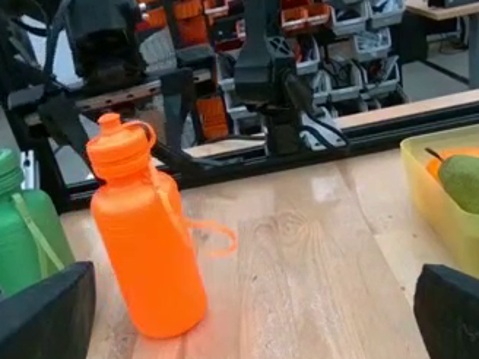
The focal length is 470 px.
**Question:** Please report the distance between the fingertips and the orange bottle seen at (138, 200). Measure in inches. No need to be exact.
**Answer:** 10 inches

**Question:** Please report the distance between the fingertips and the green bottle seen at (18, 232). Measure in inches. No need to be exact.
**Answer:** 13 inches

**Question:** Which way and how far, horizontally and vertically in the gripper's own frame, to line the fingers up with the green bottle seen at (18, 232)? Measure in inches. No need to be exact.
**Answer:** left 7 inches / down 4 inches

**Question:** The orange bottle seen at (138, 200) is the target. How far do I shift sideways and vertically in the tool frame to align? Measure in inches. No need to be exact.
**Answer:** left 2 inches / down 3 inches

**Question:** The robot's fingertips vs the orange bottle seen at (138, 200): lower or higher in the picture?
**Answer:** lower

